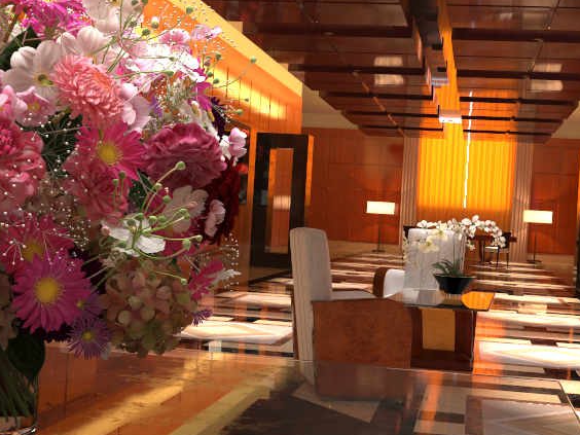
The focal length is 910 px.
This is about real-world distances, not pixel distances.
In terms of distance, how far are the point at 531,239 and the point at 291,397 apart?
87.5 feet

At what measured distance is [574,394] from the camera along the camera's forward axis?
5.69m

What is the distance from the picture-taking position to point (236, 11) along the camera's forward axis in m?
10.4

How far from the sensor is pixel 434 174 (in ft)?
90.8

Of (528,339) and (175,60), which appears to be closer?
(175,60)

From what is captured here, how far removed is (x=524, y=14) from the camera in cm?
955

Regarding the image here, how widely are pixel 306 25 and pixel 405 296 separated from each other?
223 inches

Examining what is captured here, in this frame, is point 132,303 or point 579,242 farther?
point 579,242

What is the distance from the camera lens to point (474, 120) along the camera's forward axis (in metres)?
19.8

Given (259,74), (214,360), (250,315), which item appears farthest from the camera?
(259,74)

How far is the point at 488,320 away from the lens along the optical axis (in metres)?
9.82

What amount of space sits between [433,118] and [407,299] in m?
14.1

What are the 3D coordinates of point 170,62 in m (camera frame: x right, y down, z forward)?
(-0.15, -0.19, 1.13)

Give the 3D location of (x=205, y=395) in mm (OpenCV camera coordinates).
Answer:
(-137, 289, 1488)

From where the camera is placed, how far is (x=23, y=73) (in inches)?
39.2

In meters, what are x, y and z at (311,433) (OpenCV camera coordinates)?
(0.03, 0.30, 1.26)

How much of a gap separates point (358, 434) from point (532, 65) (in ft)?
39.7

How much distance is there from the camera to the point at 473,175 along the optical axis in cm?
2741

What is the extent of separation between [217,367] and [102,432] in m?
0.55

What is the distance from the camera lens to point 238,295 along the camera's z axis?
11.1 m

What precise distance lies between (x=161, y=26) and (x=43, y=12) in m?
11.6

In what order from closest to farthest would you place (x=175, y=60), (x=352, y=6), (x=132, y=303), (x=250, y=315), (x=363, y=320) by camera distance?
1. (x=132, y=303)
2. (x=175, y=60)
3. (x=363, y=320)
4. (x=250, y=315)
5. (x=352, y=6)

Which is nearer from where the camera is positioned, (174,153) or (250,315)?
(174,153)
